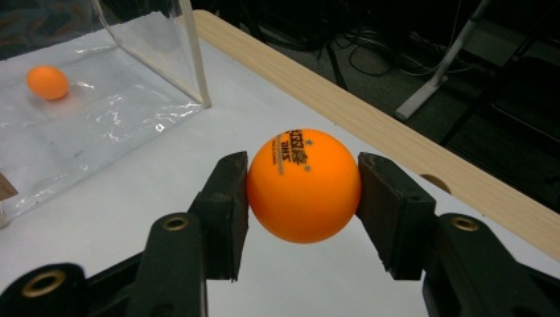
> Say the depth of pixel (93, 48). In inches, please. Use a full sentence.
By my estimate, pixel (93, 48) is 17.3 inches from the camera.
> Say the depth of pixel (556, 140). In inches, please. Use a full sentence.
By my estimate, pixel (556, 140) is 30.5 inches from the camera.
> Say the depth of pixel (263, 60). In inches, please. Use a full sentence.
By my estimate, pixel (263, 60) is 19.7 inches from the camera.
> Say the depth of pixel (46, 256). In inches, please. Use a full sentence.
By my estimate, pixel (46, 256) is 9.9 inches from the camera.
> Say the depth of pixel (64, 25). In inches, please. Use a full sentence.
By my estimate, pixel (64, 25) is 16.0 inches from the camera.
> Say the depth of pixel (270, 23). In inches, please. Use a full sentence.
By my estimate, pixel (270, 23) is 66.5 inches from the camera.
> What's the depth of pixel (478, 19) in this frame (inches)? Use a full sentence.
The camera sees pixel (478, 19) at a depth of 47.8 inches.
